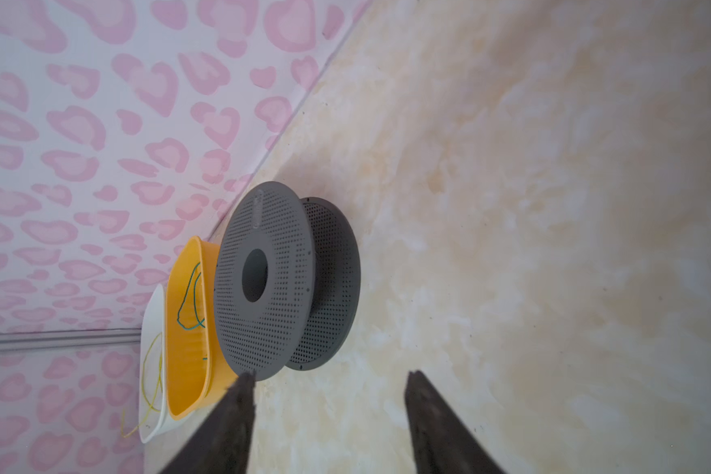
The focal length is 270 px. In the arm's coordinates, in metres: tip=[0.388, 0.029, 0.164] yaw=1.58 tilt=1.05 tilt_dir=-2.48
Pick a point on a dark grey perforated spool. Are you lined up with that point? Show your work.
Dark grey perforated spool: at (337, 260)
Going straight down, the gripper lands at: (479, 351)
Gap right in the picture ≈ -0.132 m
Gap up in the picture ≈ 0.080 m
Picture right, in the arm's axes = (cos(yaw), sin(yaw)) = (cos(1.58), sin(1.58)) = (-0.009, 1.000)
Picture up, in the arm's axes = (-sin(yaw), cos(yaw)) = (-1.000, -0.009)
Move = gap right * picture right + gap up * picture up = -0.132 * (-0.009, 1.000) + 0.080 * (-1.000, -0.009) = (-0.079, -0.133) m
Target = tip + move = (0.388, 0.029) + (-0.079, -0.133) = (0.309, -0.104) m
Distance to move = sqrt((-0.079)^2 + (-0.133)^2) = 0.155 m
Lined up (within 0.02 m)? 0.155 >= 0.02, so no
